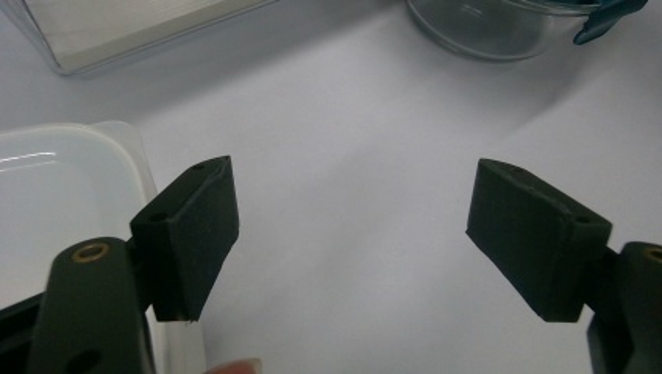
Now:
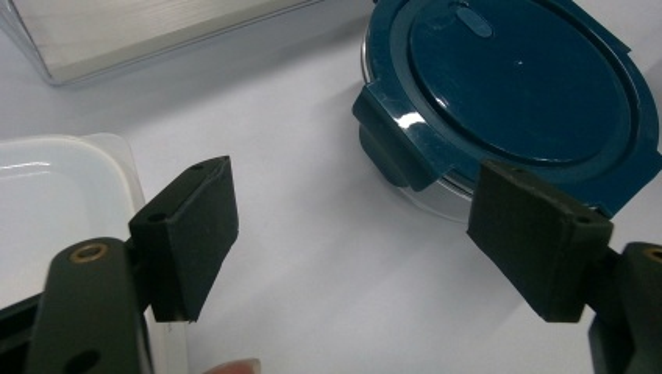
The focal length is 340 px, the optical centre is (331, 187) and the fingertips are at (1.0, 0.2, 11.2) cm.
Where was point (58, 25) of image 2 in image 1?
[64, 12]
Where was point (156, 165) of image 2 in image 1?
[169, 154]
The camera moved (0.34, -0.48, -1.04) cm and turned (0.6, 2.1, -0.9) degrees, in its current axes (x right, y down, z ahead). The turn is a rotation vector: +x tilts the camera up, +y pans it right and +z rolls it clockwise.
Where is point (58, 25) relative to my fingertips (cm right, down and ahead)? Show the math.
Match in image 1: (64, 12)
Lens distortion: small
Corrected for the turn = (64, 12) rotated by (-0.6, -2.1, 0.9) degrees = (48, 7)
Parallax in y = 7 - 25 = -18 px
Pixels from centre = 7 - 187 = -180 px
Depth = (focal length * move down - pixels from centre * move ahead) / parallax = (340 * (-0.48) - (-180) * (-1.04)) / (-18) = (-163.2 - 187.2) / (-18) = -350.4 / (-18) = 19.5 cm
Right of the camera = (x - centre x) * depth / focal length = (58 - 331) * 19.5 / 340 = -15.7 cm
Down from the camera = (y - centre y) * depth / focal length = (25 - 187) * 19.5 / 340 = -9.3 cm
Offset = (right, down, depth) - fingertips = (-15.7, -9.3, 19.5) - (1.0, 0.2, 11.2) = (-16.7, -9.5, 8.3) cm
Between the fingers? no
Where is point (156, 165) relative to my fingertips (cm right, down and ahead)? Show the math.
Match in image 1: (169, 154)
Lens distortion: small
Corrected for the turn = (169, 154) rotated by (-0.6, -2.1, 0.9) degrees = (154, 154)
Parallax in y = 154 - 165 = -11 px
Pixels from centre = 154 - 187 = -33 px
Depth = (focal length * move down - pixels from centre * move ahead) / parallax = (340 * (-0.48) - (-33) * (-1.04)) / (-11) = (-163.2 - 34.32) / (-11) = -197.52 / (-11) = 18.0 cm
Right of the camera = (x - centre x) * depth / focal length = (156 - 331) * 18.0 / 340 = -9.3 cm
Down from the camera = (y - centre y) * depth / focal length = (165 - 187) * 18.0 / 340 = -1.2 cm
Offset = (right, down, depth) - fingertips = (-9.3, -1.2, 18.0) - (1.0, 0.2, 11.2) = (-10.3, -1.4, 6.8) cm
Between the fingers? no
